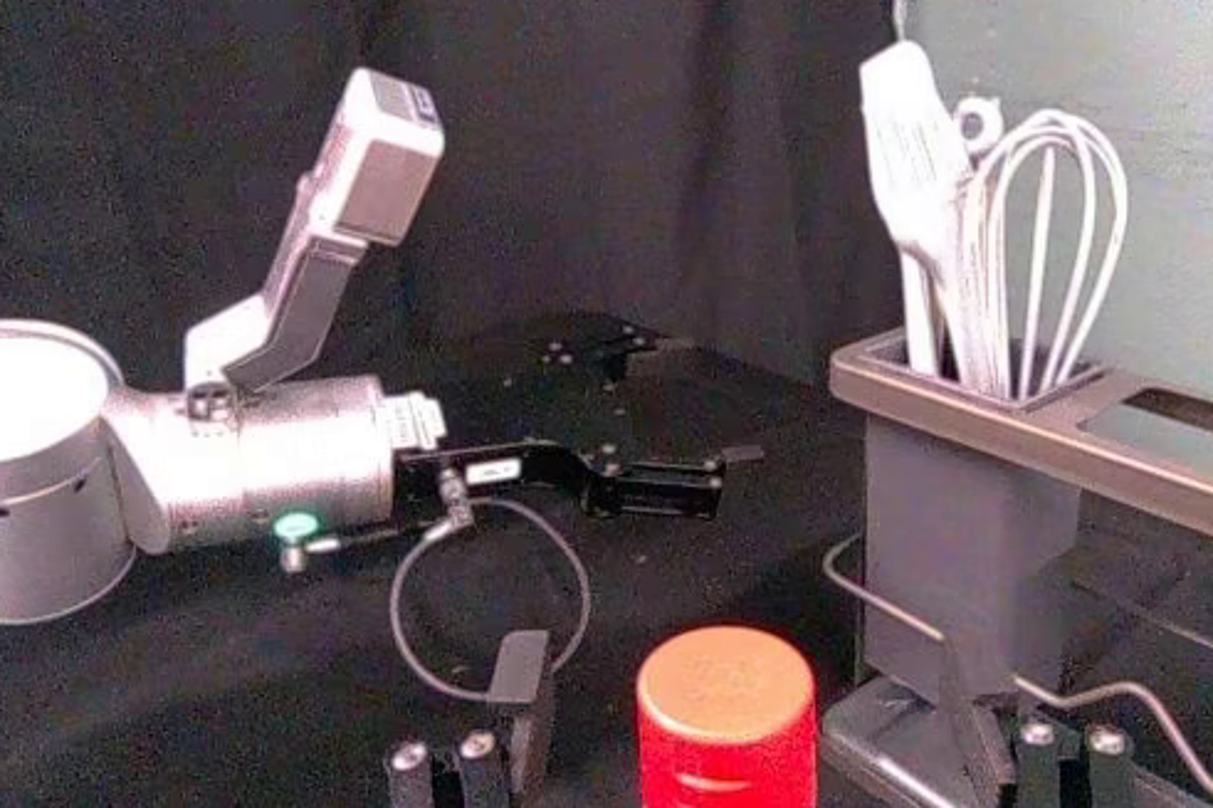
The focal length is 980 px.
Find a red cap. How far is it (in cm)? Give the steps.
Location: (730, 747)
Edge pixels: (638, 741), (818, 741)
Size in the image = 818 - 638 = 180 px
True size ≈ 2.9 cm
Distance from the camera = focal length × true size / size in the image = 980 × 2.9 / 180 = 15.8 cm
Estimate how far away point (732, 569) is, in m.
0.496
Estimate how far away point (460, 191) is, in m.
0.834
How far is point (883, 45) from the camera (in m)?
0.915
